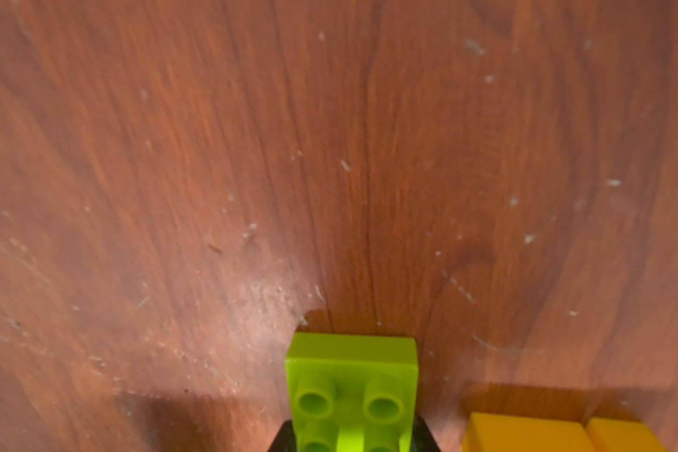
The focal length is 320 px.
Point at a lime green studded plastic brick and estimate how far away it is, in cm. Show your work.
Location: (351, 376)
Edge pixels: (295, 433), (410, 439)
Size in pixels = sqrt((410 - 295)^2 + (439 - 433)^2) = 115 px
Actual size ≈ 2.9 cm
Distance from the camera = focal length * actual size / size in pixels = 320 * 2.9 / 115 = 8.1 cm
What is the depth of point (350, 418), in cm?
7.9
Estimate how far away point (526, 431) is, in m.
0.088
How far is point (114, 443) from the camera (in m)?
0.107
